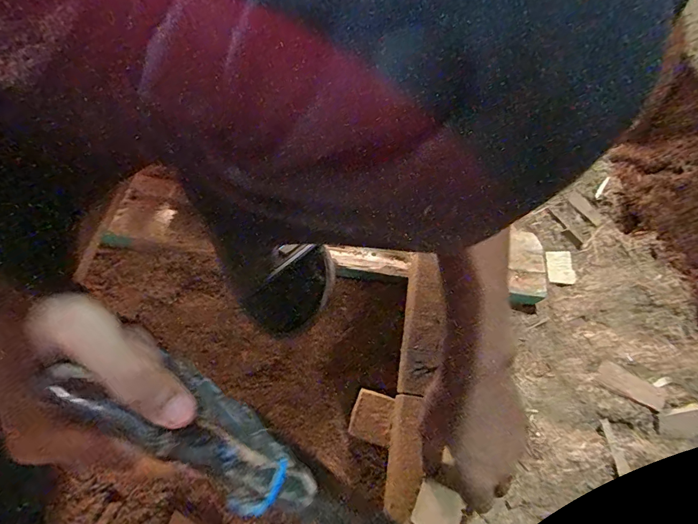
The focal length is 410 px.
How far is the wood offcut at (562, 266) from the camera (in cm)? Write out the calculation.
Opposite edges: (561, 251), (561, 285)
Actual span ≈ 4.3 cm
Apparent span = 285 - 251 = 34 px
Distance = focal length × actual span / apparent span = 410 × 4.3 / 34 = 51.9 cm
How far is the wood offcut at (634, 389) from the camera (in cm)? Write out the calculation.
Opposite edges: (597, 369), (664, 405)
Actual span ≈ 8.4 cm
Apparent span = √((664 - 597)² + (405 - 369)²) = 76 px
Distance = focal length × actual span / apparent span = 410 × 8.4 / 76 = 45.3 cm
